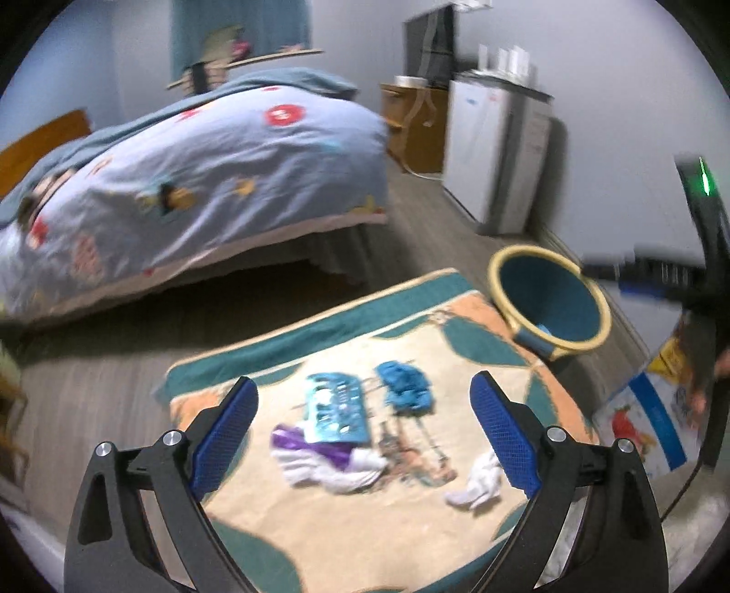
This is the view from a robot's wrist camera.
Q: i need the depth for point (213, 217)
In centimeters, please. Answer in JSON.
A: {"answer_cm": 48.8}
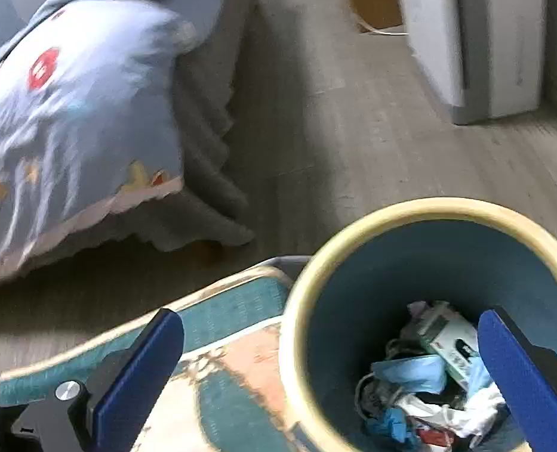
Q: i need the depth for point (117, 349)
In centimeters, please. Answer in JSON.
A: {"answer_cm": 38.8}
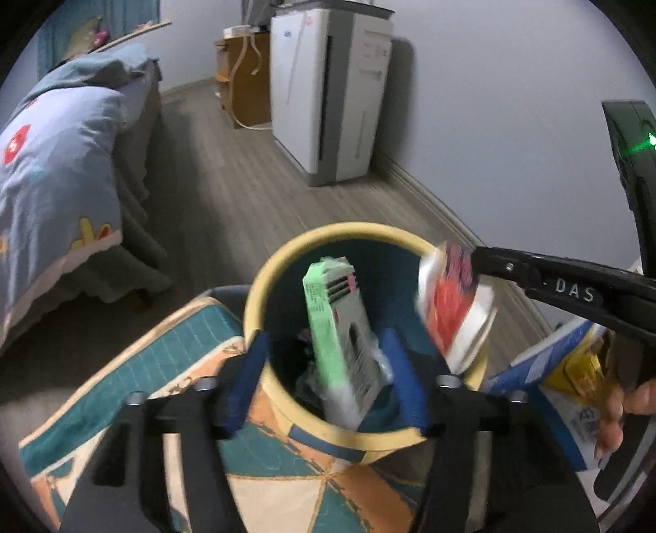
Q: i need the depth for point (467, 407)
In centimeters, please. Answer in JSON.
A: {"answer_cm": 6.0}
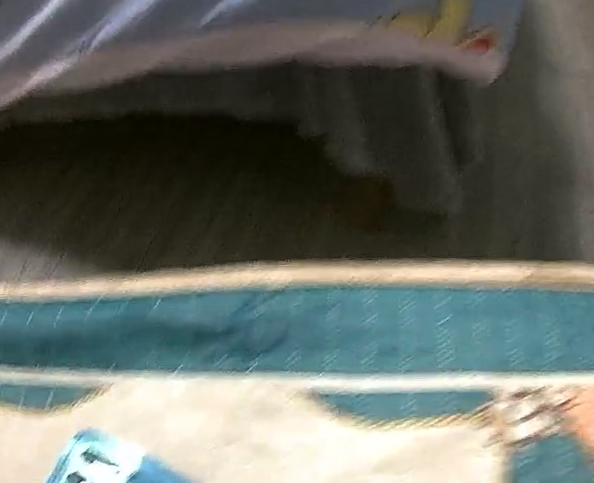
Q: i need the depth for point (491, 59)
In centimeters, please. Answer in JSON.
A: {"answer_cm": 32.1}
